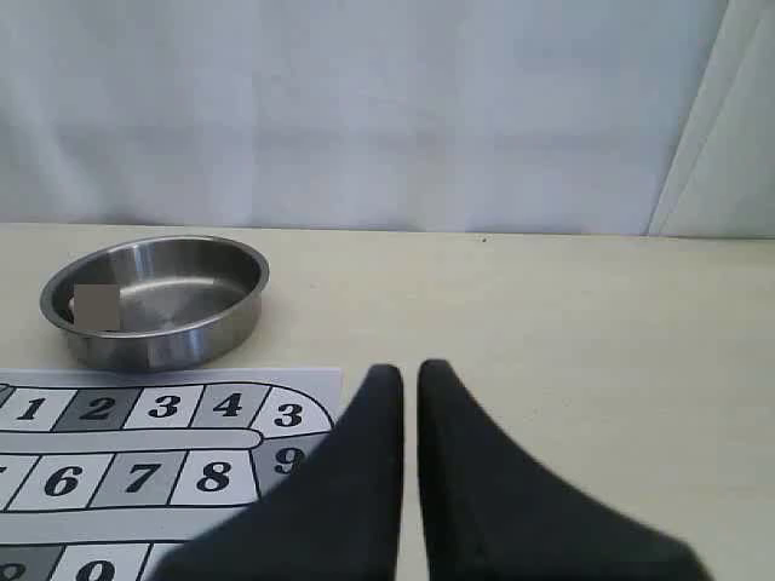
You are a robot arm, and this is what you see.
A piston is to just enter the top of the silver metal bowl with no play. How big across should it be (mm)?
170 mm
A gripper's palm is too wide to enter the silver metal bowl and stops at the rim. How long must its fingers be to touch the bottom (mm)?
45 mm
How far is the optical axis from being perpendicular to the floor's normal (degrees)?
29°
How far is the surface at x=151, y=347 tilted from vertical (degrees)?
17°
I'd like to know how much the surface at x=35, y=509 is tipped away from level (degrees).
1°
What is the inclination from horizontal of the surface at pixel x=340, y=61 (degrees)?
88°
